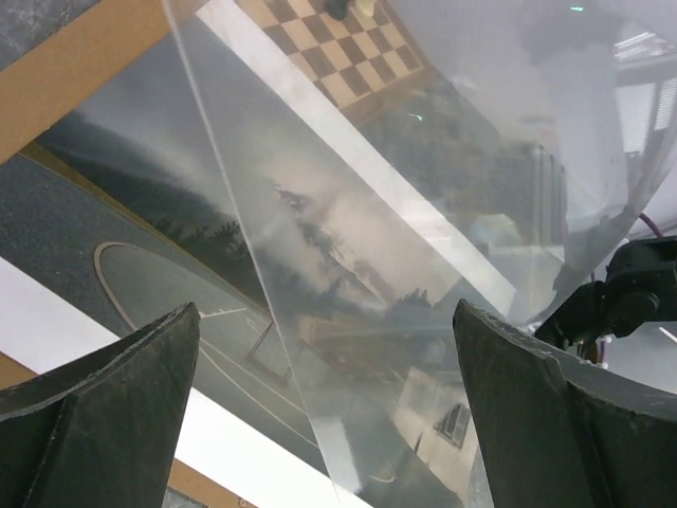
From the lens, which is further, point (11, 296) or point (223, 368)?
point (223, 368)

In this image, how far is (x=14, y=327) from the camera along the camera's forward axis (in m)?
0.23

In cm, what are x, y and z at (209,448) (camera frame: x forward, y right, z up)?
(27.0, -7.6, -11.6)

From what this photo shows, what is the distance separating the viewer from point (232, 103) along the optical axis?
0.35 metres

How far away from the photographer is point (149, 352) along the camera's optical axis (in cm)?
10.6

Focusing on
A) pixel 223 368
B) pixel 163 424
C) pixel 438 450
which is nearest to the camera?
pixel 163 424

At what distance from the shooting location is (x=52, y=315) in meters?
0.24

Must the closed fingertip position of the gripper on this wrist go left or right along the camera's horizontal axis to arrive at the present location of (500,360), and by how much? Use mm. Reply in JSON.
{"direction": "right", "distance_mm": 43}

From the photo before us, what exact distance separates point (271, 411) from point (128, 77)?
0.797 feet

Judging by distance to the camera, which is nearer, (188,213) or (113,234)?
(113,234)

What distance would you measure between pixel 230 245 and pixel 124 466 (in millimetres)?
231

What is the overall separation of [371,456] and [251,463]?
96 mm

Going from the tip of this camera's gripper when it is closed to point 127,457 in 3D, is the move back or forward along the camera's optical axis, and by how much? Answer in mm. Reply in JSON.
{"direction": "back", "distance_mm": 55}

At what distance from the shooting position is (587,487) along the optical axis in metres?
0.07

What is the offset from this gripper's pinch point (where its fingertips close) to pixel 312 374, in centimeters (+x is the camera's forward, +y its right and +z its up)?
(17.7, -1.5, -6.6)

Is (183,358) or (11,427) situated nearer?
(11,427)

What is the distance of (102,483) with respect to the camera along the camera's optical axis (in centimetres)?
8.4

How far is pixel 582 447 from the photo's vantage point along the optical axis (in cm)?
7.4

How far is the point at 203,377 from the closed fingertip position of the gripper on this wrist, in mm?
163

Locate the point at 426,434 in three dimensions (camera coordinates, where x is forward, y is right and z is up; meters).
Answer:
(0.371, 0.071, -0.146)

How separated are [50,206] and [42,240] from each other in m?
0.02

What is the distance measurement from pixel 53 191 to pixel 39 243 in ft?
0.11

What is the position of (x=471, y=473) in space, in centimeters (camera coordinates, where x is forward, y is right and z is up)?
(38.9, 11.3, -18.7)

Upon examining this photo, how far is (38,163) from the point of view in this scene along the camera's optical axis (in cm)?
26.1

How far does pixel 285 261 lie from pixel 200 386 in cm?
10.6

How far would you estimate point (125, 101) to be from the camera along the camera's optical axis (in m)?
0.30

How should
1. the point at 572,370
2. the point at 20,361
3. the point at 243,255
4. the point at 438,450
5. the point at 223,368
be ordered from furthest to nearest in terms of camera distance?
the point at 438,450
the point at 243,255
the point at 223,368
the point at 20,361
the point at 572,370
